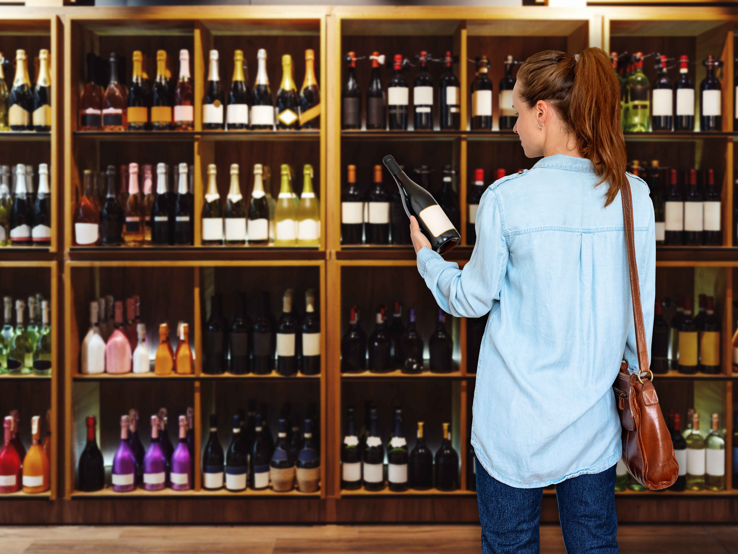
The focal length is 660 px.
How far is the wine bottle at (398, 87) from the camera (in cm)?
256.2
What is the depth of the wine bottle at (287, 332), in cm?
256.2
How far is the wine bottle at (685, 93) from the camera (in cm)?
250.6
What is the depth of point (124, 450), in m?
2.586
